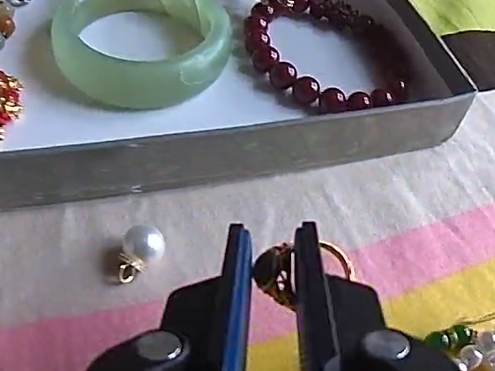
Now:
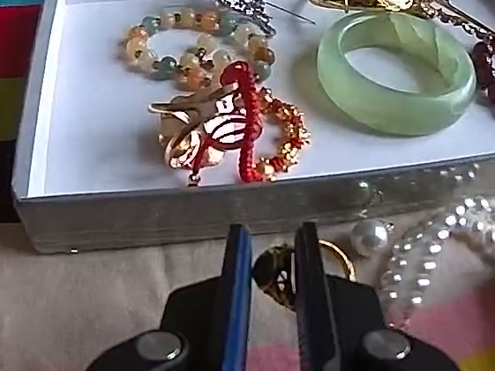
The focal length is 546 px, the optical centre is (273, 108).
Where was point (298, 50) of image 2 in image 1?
[46, 18]
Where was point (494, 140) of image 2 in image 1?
[242, 114]
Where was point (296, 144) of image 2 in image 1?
[0, 118]
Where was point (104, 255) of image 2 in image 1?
out of view
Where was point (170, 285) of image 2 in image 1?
out of view
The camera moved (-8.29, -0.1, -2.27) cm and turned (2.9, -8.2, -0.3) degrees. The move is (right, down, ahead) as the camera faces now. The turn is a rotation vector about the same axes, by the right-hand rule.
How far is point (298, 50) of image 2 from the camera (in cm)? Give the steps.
Same point in image 1: (46, 18)
Lens distortion: too large to triangulate
Estimated depth: about 27.7 cm
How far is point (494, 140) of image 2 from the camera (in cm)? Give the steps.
Same point in image 1: (242, 114)
Lens distortion: too large to triangulate
Estimated depth: about 24.3 cm
